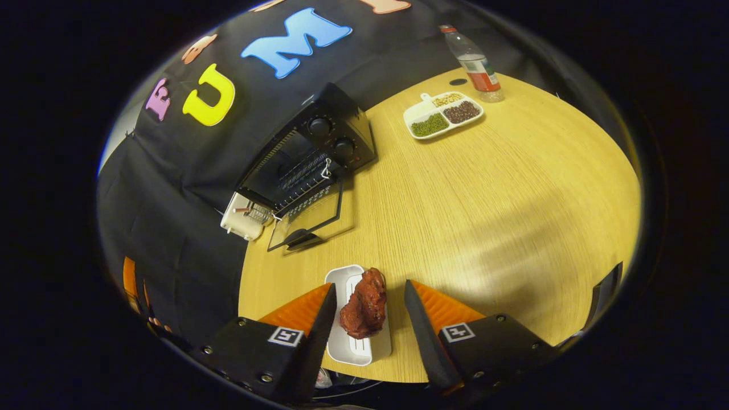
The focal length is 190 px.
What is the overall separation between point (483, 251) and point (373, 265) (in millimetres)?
143

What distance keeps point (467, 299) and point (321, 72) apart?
2.304ft

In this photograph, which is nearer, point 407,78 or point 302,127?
point 302,127

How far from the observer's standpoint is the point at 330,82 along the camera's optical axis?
0.360 meters

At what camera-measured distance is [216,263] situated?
0.864 metres

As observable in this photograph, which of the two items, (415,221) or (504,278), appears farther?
(415,221)

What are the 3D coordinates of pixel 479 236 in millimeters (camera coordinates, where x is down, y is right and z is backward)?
(34, 121, -167)

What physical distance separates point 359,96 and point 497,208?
57.3cm

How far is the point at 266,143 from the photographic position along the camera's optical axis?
0.293m

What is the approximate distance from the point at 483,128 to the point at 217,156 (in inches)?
40.41

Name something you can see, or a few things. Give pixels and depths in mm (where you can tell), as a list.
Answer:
- black electric oven [318, 154]
- plastic bottle [473, 60]
- small white tray [341, 343]: 171 mm

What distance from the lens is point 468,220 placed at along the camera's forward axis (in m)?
0.184

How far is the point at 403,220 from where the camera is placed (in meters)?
0.247

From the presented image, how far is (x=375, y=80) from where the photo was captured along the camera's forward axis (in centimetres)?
45.3

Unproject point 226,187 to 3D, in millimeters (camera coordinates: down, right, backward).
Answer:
(-134, -773, -796)

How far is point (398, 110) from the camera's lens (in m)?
0.425

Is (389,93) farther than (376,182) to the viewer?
Yes

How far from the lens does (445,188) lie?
0.227 meters
